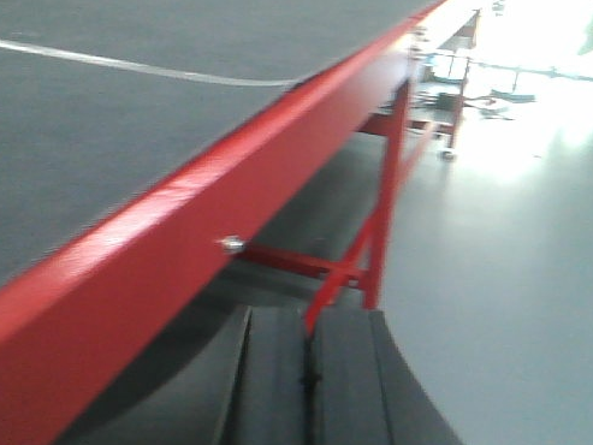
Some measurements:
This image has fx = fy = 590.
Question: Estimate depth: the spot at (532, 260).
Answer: Approximately 74.6 inches.

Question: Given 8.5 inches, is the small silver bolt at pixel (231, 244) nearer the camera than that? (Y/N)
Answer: N.

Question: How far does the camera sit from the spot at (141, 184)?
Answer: Approximately 17.2 inches.

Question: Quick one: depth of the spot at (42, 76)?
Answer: Approximately 27.5 inches.

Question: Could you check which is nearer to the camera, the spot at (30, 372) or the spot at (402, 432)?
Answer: The spot at (402, 432).

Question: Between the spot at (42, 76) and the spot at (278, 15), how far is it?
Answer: Approximately 22.6 inches.

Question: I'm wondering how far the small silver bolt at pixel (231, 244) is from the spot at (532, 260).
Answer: Approximately 63.6 inches.

